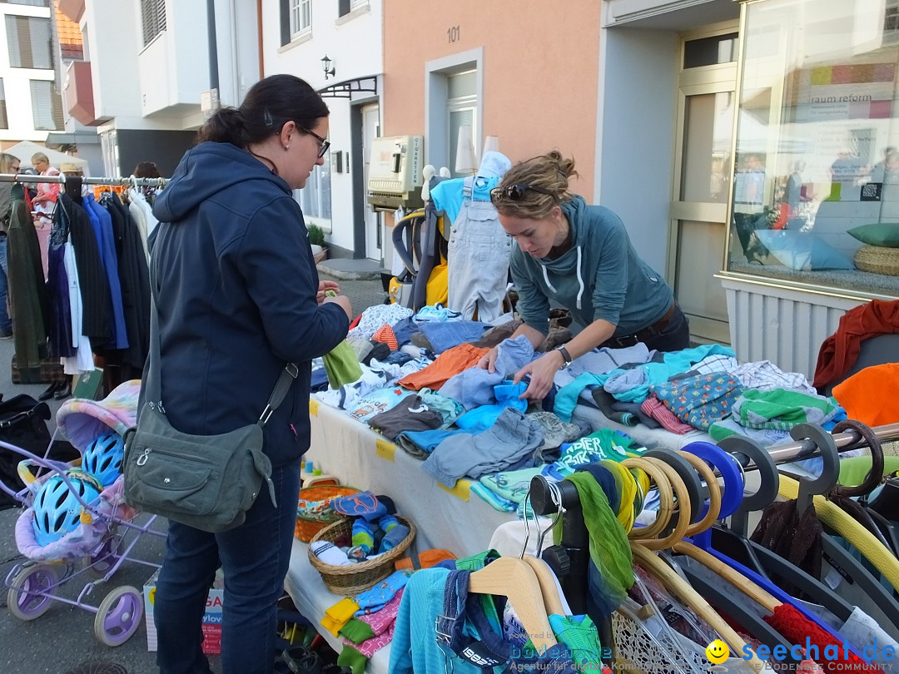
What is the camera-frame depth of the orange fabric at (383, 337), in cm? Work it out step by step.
Edges: (373, 335), (398, 348)
Real size across the view ≈ 16.3 cm
Size in pixels = sqrt((398 - 373)^2 + (348 - 335)^2) = 28 px
Focal length ≈ 700 px
Depth = focal length * real size / size in pixels = 700 * 16.3 / 28 = 407.5 cm
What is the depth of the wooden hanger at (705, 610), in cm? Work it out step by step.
Edges: (631, 543), (766, 671)
Real size across the view ≈ 29.8 cm
Size in pixels = sqrt((766 - 631)^2 + (671 - 543)^2) = 186 px
Depth = focal length * real size / size in pixels = 700 * 29.8 / 186 = 112.2 cm
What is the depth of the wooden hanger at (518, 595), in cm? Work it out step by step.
Edges: (471, 573), (554, 644)
Real size across the view ≈ 16.8 cm
Size in pixels = sqrt((554 - 471)^2 + (644 - 573)^2) = 109 px
Depth = focal length * real size / size in pixels = 700 * 16.8 / 109 = 107.9 cm
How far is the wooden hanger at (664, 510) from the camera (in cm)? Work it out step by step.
Edges: (651, 459), (651, 550)
Real size across the view ≈ 14.6 cm
Size in pixels = 550 - 459 = 91 px
Depth = focal length * real size / size in pixels = 700 * 14.6 / 91 = 112.3 cm
